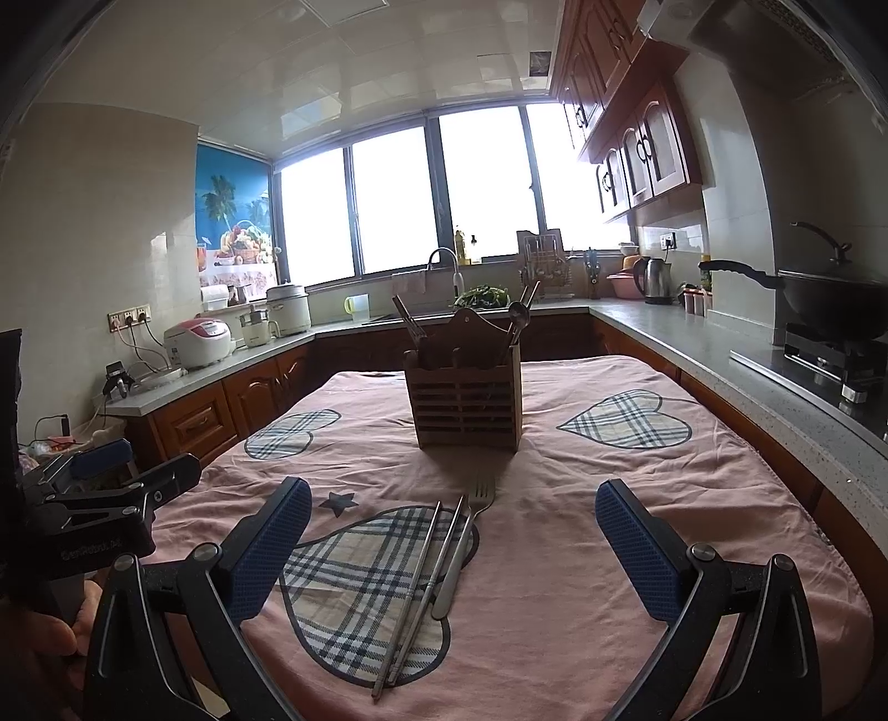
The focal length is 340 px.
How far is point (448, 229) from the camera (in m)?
2.20
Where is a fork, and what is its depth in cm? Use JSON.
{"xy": [485, 489], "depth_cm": 36.4}
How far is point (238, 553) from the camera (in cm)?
6.6
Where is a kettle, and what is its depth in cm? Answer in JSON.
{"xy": [655, 289], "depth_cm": 139.4}
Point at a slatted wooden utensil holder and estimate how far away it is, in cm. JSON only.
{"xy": [460, 406], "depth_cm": 44.9}
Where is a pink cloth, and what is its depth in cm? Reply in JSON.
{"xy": [547, 634], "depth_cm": 18.0}
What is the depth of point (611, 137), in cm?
126.9
